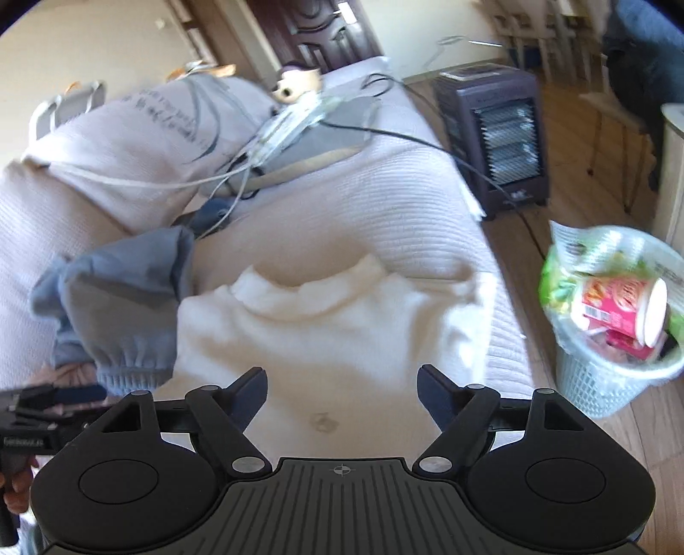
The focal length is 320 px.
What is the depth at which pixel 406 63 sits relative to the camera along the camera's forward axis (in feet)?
8.252

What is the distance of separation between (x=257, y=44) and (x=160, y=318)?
3135mm

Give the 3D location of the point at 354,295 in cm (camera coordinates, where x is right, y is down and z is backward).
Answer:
(0.8, 0.0, -25.6)

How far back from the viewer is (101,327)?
30.4 centimetres

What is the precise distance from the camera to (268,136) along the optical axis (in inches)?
21.11

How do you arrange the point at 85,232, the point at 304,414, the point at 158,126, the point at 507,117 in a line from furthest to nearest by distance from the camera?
the point at 158,126
the point at 507,117
the point at 85,232
the point at 304,414

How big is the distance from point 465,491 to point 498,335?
0.730 ft

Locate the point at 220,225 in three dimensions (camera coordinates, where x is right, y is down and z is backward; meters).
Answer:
(-0.243, -0.138, -0.586)

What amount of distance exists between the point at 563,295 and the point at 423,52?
3.179 metres

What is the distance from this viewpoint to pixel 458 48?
2.264 m

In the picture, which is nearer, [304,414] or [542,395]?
[542,395]

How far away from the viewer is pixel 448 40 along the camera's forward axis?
2.201 metres

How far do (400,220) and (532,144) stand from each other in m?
0.663

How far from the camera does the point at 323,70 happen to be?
9.018 feet

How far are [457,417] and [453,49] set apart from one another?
3444 millimetres

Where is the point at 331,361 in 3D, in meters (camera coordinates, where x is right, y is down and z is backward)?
(-0.010, 0.049, -0.236)

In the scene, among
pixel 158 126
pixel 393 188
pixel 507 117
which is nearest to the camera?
pixel 393 188

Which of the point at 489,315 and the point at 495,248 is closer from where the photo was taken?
the point at 489,315

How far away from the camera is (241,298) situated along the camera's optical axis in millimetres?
316

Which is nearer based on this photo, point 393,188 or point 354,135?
point 393,188

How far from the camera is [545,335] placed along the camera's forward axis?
574 millimetres

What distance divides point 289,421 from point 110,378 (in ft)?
0.811

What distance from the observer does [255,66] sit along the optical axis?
213.3 centimetres
